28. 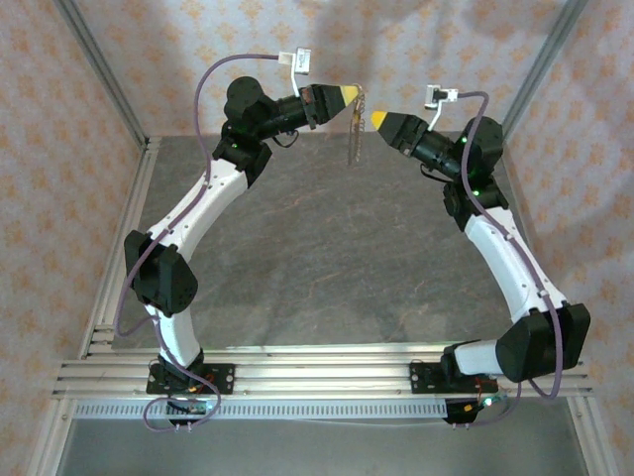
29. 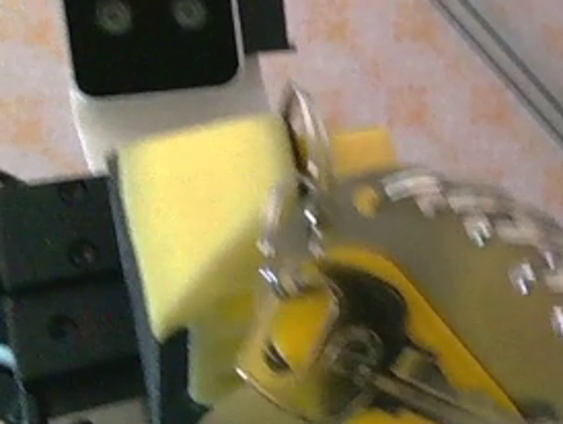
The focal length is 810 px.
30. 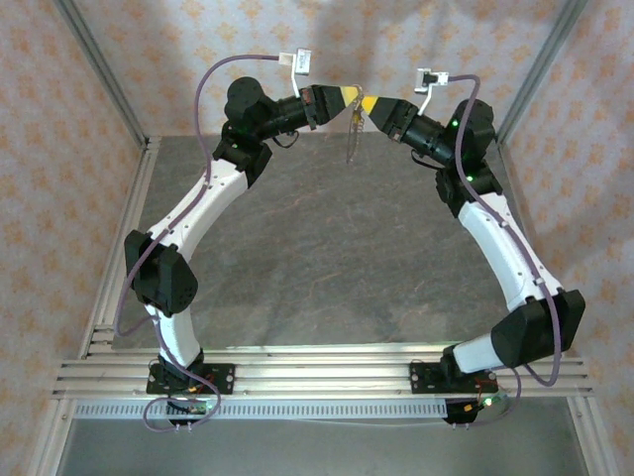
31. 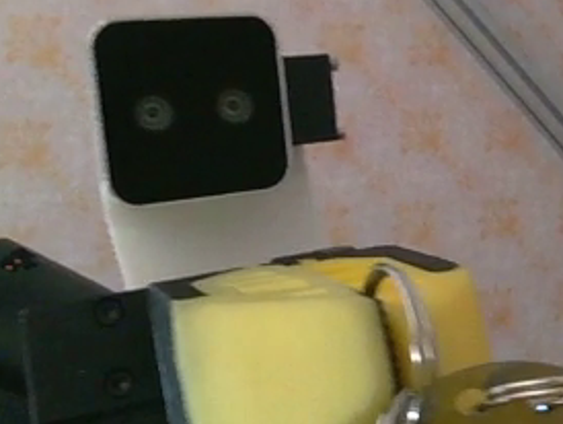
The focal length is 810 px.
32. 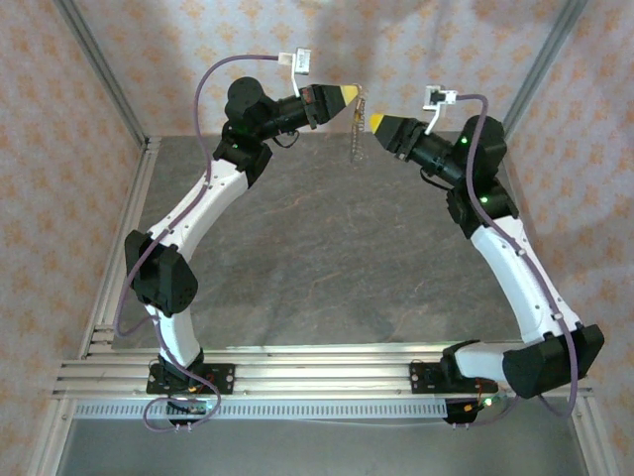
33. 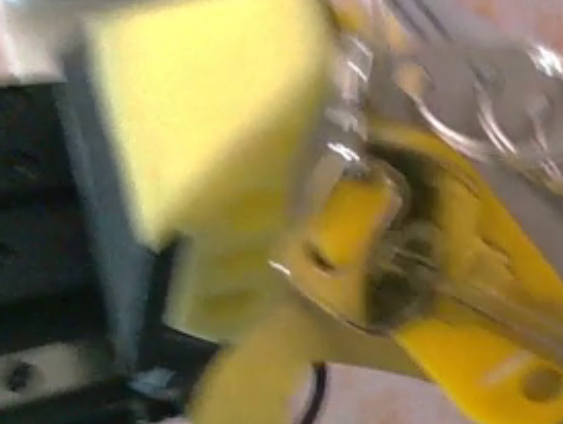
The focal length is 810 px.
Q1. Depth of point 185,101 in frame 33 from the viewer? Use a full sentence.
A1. Point 185,101 in frame 33 lies at roughly 0.111 m from the camera.

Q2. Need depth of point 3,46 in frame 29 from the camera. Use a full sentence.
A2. Point 3,46 in frame 29 has a depth from the camera of 0.783 m.

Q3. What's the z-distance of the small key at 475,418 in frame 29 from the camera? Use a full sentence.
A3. The small key at 475,418 in frame 29 appears at a camera distance of 0.115 m.

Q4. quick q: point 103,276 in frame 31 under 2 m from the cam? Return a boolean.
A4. True

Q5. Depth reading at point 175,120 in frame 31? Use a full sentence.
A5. The distance between the camera and point 175,120 in frame 31 comes out to 0.186 m.

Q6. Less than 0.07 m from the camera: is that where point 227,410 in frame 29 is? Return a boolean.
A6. False

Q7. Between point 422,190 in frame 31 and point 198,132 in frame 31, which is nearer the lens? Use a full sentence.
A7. Comparing how far point 198,132 in frame 31 and point 422,190 in frame 31 are from the camera, the nearer is point 198,132 in frame 31.

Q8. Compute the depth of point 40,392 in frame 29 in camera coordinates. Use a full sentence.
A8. Relative to the camera, point 40,392 in frame 29 sits at a depth of 0.191 m.

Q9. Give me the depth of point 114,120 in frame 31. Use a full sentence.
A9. Judging by eye, point 114,120 in frame 31 is 0.182 m from the camera.

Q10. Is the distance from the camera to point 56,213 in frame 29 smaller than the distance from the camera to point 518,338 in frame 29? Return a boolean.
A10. False

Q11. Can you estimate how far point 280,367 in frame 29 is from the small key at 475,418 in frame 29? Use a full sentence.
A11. In the real scene, the small key at 475,418 in frame 29 and point 280,367 in frame 29 are separated by 0.031 m, point to point.

